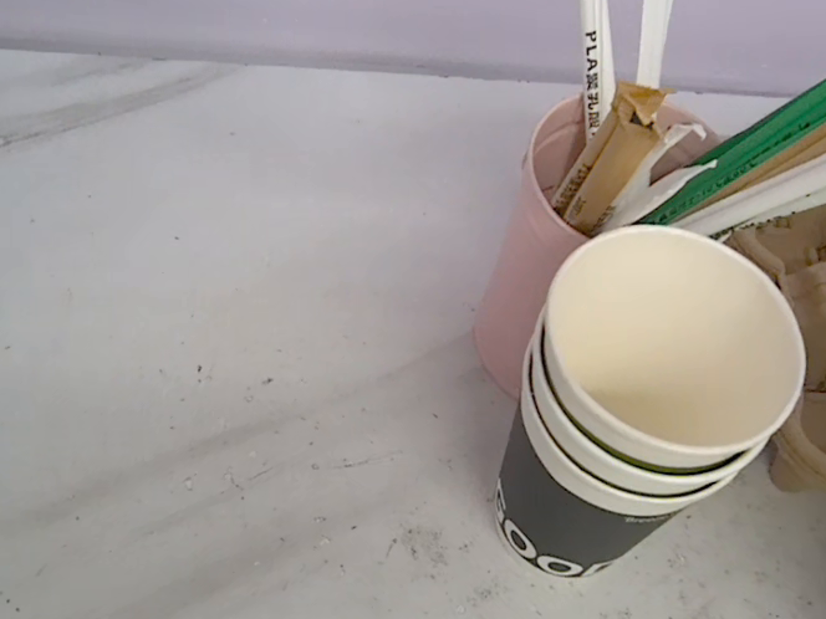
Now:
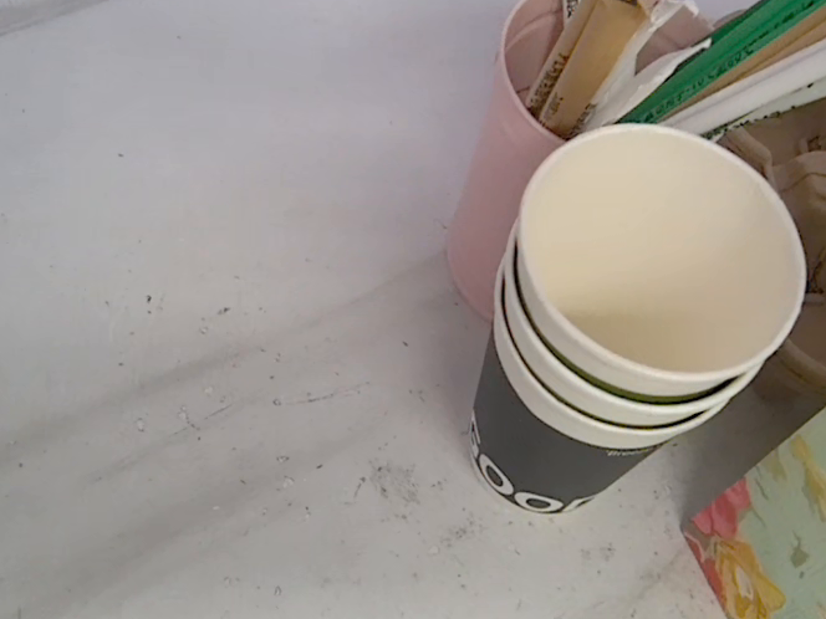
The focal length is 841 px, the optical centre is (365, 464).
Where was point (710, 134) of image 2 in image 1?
[719, 236]
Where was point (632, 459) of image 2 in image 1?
[648, 526]
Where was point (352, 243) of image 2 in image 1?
[387, 322]
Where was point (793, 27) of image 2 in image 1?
[791, 146]
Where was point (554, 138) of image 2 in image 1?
[577, 235]
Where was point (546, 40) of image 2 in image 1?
[570, 148]
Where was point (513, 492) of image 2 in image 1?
[535, 556]
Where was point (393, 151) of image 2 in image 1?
[426, 239]
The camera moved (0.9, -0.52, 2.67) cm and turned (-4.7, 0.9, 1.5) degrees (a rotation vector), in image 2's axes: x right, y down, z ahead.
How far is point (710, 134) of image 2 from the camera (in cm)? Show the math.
Match in image 1: (719, 236)
Lens distortion: small, but non-square pixels can throw off triangulation
Estimated depth ≈ 28.9 cm
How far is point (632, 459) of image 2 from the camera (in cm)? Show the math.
Match in image 1: (648, 526)
Lens distortion: small
With the camera's turn undone = (648, 526) rotated by (4.7, -0.9, -1.5) degrees = (633, 450)
Shift in y = 450 - 459 = -9 px, too small to triangulate
Estimated depth ≈ 29.5 cm
